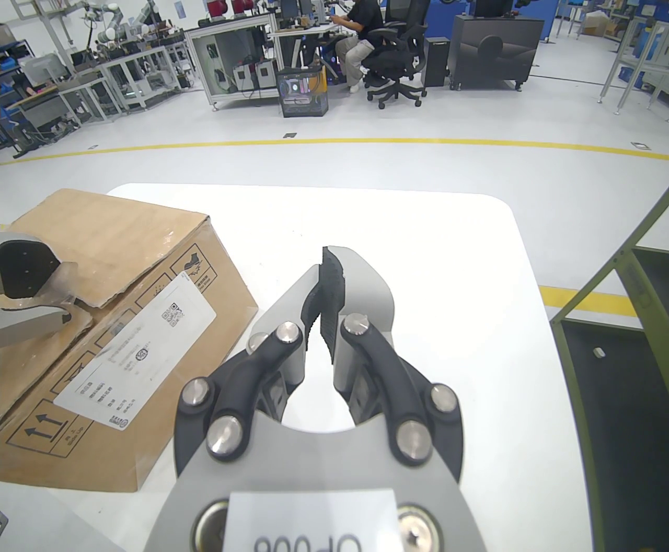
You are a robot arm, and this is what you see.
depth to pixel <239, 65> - 2.79 meters.
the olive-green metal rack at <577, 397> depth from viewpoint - 0.62 meters.
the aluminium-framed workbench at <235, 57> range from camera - 2.86 meters.
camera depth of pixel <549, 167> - 1.61 meters.
